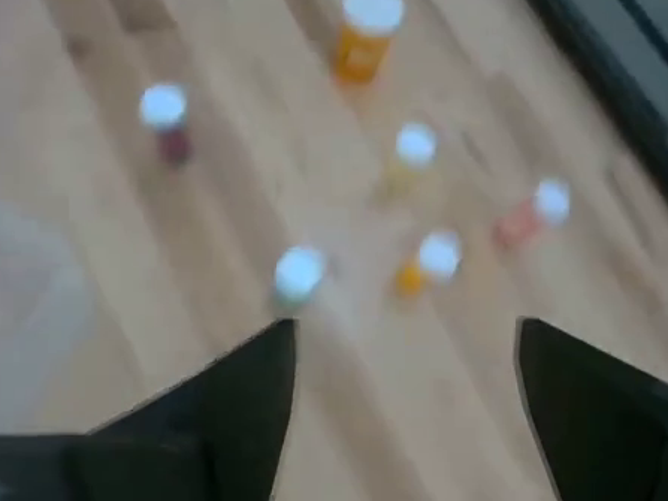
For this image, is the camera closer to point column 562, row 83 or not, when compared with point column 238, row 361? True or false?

false

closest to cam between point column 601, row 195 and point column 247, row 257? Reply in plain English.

It looks like point column 247, row 257 is nearer.

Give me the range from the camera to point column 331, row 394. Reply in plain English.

Close to 328 millimeters.

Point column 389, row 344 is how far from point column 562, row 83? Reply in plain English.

I get 311 millimeters.

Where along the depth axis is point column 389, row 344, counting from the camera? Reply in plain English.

About 347 millimeters from the camera.

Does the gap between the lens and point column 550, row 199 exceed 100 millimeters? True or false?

true

